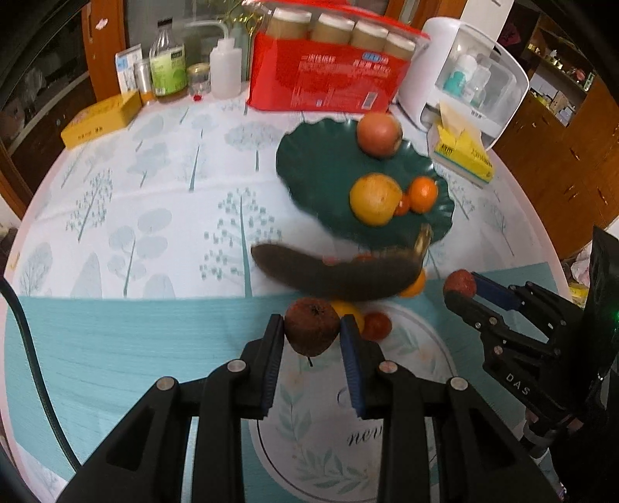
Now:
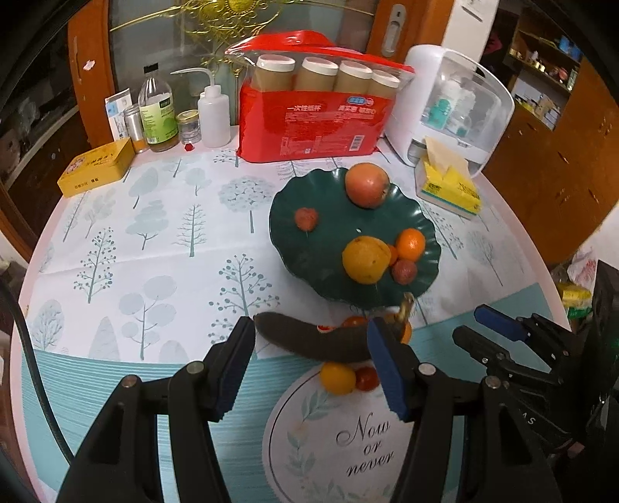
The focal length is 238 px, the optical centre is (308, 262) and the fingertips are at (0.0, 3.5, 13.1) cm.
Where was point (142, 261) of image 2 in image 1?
[138, 196]
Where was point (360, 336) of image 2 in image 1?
[371, 274]
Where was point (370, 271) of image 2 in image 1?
[379, 208]
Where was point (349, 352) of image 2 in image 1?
[358, 287]
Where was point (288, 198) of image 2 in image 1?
[296, 139]
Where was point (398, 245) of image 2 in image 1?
[410, 192]
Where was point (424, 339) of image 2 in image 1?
[436, 291]
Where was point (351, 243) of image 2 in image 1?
[359, 180]
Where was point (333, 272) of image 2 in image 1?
[340, 211]
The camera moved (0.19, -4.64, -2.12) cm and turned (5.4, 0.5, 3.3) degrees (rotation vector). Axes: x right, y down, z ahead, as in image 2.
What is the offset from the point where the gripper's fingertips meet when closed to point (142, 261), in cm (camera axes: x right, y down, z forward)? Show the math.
Same point in image 1: (138, 196)
Lens distortion: too large to triangulate
Depth ≈ 26.1 cm
Right of the camera ≈ -22.1 cm
Down from the camera ≈ -0.1 cm
From the fingertips = (right, down, depth) − fingertips = (-22.1, -0.1, 26.1) − (0.0, 3.5, 13.1) = (-22.1, -3.6, 13.0) cm
If I closed now, would that point be between the fingertips? no
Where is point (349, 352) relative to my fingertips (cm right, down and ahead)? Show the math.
Same point in image 1: (358, 287)
Lens distortion: too large to triangulate
Depth ≈ 20.0 cm
Right of the camera ≈ 3.7 cm
Down from the camera ≈ 8.1 cm
From the fingertips = (right, down, depth) − fingertips = (3.7, 8.1, 20.0) − (0.0, 3.5, 13.1) = (3.7, 4.6, 6.9) cm
If I closed now, would that point be between the fingertips? no
